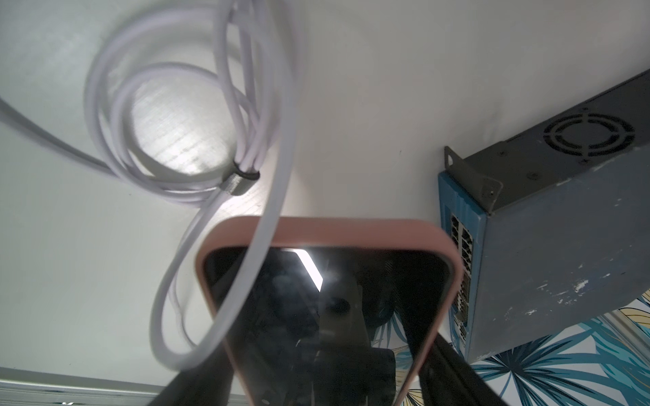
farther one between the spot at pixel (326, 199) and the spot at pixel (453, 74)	spot at pixel (326, 199)
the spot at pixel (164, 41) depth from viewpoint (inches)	3.4
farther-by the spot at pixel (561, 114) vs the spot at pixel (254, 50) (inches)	2.2
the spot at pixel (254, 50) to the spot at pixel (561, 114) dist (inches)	7.6
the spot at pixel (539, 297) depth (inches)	10.3
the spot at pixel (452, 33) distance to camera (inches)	4.2
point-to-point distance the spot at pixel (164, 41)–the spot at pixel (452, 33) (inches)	4.9
